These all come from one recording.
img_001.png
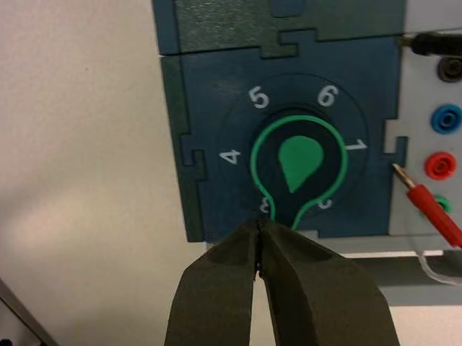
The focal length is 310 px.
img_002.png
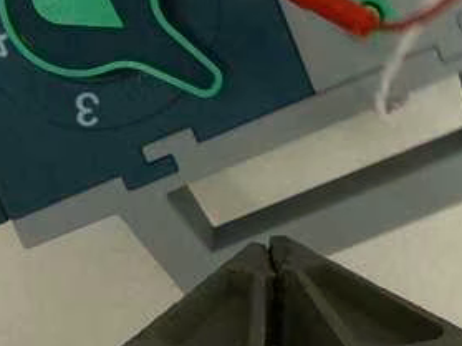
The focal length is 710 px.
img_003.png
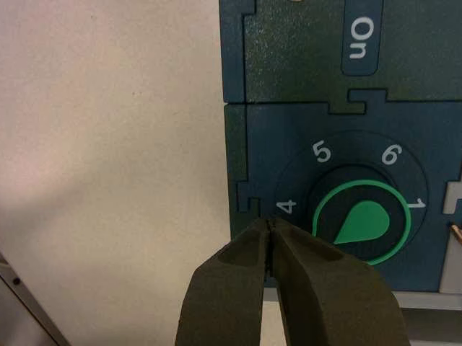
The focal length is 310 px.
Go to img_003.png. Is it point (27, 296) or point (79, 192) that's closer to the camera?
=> Point (79, 192).
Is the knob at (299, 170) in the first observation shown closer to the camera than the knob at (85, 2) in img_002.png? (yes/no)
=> Yes.
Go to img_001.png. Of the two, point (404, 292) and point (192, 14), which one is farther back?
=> Point (404, 292).
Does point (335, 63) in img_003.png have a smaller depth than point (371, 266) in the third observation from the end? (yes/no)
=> Yes.
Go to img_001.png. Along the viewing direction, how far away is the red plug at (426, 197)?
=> 13.2cm.
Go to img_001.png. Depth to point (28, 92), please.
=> 24.5cm.
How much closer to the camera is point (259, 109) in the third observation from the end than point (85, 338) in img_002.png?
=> 16.7cm.
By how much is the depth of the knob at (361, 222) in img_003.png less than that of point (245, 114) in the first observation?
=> 2.0cm.
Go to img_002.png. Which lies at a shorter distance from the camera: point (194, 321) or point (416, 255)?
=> Point (194, 321).
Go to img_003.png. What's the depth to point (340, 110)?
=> 13.3cm.
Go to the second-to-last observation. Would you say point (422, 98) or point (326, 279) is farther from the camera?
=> Point (422, 98).
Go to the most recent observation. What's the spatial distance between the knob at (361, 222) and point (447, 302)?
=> 7.9cm.
